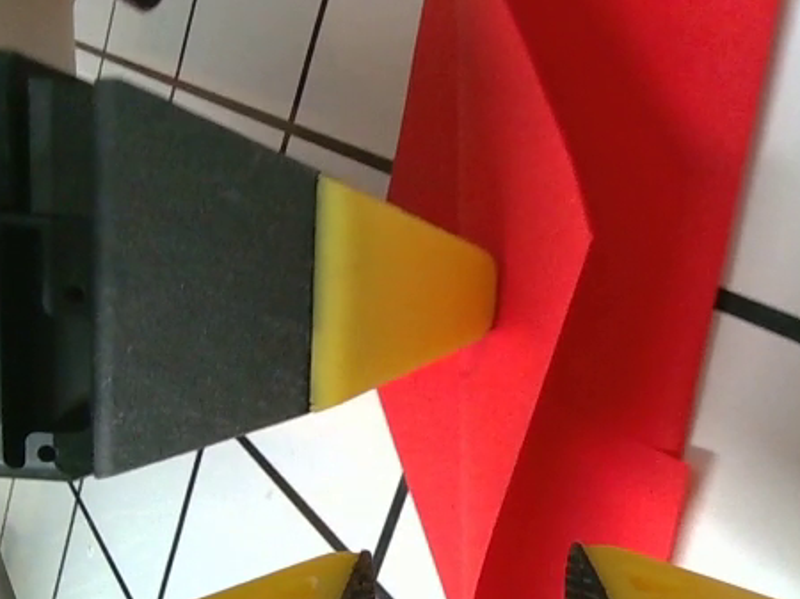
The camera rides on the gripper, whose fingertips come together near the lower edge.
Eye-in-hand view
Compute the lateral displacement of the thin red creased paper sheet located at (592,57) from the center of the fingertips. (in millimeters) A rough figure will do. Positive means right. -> 26
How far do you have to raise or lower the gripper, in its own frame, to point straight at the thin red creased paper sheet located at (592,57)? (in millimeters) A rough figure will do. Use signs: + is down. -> -58
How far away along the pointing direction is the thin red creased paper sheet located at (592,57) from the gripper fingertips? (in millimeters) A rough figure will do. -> 86
